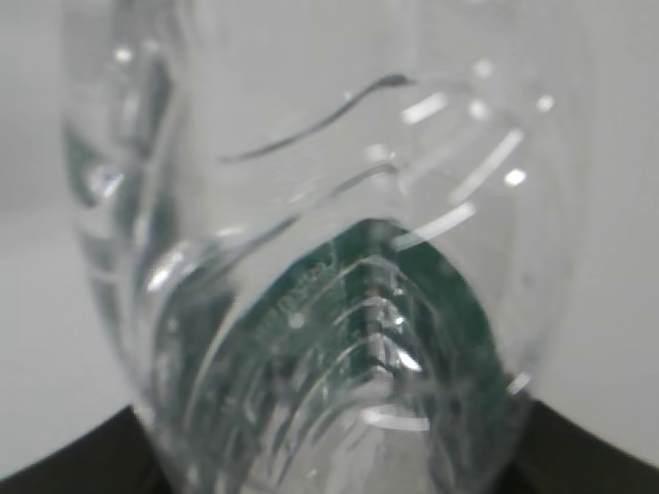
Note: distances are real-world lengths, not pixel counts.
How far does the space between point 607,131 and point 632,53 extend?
6.1 centimetres

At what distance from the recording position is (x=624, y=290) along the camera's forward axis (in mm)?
334

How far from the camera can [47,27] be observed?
27.1 centimetres

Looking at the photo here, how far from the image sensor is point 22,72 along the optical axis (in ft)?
0.87

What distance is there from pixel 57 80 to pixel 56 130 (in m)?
0.03

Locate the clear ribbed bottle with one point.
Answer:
(330, 287)

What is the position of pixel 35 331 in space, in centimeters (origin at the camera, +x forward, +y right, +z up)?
(31.2, -18.1, -6.3)

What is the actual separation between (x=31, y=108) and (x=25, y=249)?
0.262 feet

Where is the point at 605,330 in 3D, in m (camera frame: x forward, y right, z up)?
(0.333, 0.179, -0.067)

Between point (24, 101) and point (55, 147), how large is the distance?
3.2 cm

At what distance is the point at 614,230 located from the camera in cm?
34.3

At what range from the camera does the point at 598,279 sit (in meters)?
0.34

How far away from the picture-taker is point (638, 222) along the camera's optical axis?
339mm

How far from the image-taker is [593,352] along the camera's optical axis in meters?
0.33

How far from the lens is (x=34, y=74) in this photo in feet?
0.89
